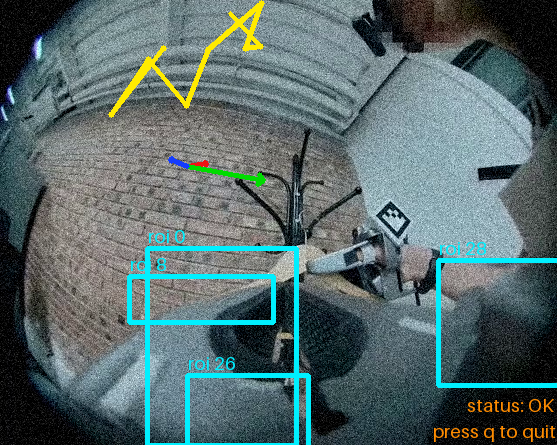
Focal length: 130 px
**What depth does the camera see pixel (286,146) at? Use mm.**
806 millimeters.

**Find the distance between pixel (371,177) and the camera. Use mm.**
848 millimeters.

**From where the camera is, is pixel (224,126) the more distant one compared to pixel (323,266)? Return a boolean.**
True

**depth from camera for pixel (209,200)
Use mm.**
527 millimeters.

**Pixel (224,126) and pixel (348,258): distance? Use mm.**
965 millimeters.

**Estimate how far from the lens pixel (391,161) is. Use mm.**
691 millimeters.

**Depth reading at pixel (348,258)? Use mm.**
173 millimeters.

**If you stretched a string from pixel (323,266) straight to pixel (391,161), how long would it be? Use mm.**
982 millimeters.

